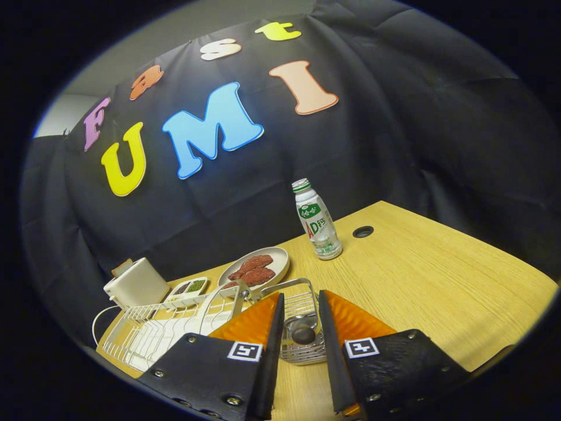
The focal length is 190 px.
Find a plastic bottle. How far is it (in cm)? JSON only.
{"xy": [317, 220], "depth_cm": 37.6}
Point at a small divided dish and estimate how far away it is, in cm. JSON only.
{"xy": [188, 287], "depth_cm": 48.6}
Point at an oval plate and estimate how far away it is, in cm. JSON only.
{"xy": [277, 260], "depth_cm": 47.0}
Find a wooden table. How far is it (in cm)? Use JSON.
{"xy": [435, 281], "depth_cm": 20.9}
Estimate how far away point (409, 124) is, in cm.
51.9
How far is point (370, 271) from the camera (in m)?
0.305
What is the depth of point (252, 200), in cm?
62.1
